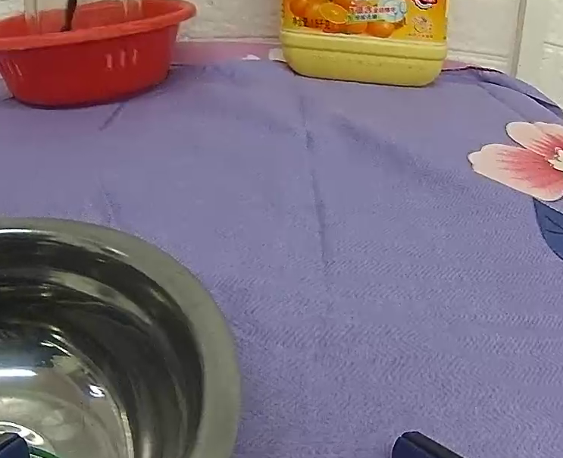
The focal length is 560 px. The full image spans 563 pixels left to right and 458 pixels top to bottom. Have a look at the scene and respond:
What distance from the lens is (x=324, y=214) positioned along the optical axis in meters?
0.264

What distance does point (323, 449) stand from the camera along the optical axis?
0.498ft

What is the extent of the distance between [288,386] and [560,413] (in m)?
0.092

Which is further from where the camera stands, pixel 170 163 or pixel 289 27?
pixel 289 27

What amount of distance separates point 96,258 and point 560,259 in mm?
199

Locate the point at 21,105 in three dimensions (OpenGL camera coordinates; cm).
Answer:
(-20.3, 10.4, -41.0)

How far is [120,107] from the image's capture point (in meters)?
0.397

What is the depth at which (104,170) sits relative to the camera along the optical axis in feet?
0.988

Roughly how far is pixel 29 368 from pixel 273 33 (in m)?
0.464

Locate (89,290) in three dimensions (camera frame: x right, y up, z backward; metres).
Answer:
(-0.056, -0.017, -0.156)

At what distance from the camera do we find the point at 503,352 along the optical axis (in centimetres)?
18.7

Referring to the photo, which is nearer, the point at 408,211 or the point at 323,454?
the point at 323,454

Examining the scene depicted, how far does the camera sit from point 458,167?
31.4cm

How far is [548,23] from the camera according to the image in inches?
21.14

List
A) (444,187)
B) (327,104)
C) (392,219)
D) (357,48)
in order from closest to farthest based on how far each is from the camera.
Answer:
(392,219) < (444,187) < (327,104) < (357,48)

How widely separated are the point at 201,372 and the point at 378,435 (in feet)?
0.234

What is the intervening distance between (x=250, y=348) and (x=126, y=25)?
0.272 metres

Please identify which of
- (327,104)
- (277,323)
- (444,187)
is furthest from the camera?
(327,104)

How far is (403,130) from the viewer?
367mm

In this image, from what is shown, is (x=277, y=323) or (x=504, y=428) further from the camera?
(x=277, y=323)

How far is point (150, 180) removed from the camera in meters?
0.292

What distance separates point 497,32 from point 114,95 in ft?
1.313

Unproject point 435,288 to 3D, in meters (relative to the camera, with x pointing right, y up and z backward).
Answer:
(0.061, -0.022, -0.217)
